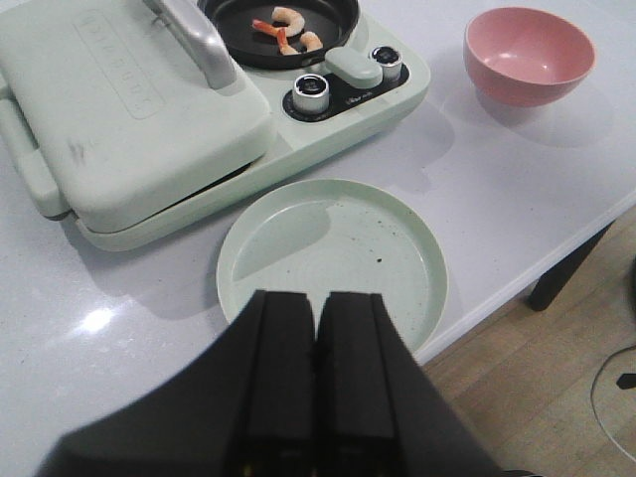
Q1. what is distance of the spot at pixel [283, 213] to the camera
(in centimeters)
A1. 43.9 centimeters

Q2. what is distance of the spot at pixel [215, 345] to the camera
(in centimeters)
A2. 9.0 centimeters

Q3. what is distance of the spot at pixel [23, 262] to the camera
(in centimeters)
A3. 41.0 centimeters

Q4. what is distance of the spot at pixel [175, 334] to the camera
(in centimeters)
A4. 37.8 centimeters

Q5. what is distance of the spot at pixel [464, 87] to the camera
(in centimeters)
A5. 55.9 centimeters

